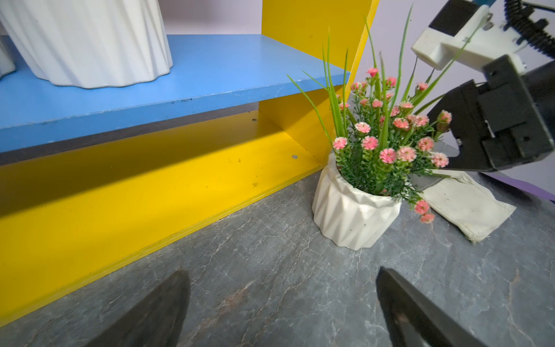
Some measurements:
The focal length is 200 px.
What left-right and up-down translation of the end effector aligns it with the potted plant at (382, 145), leaving depth alone, in centimeters? Roughly is fine. Digits only. Positive means right and up.
8, 4

From the fingertips, how far forward (along the gripper axis) is the white pot at (353, 214), in centimeters? Roughly is fine. Digits only.
9

How far apart sideways are the gripper tips and the blue board at (228, 70), and in what direction, in centimeters? Roughly is fine. Digits only. Count right as positive.
-5

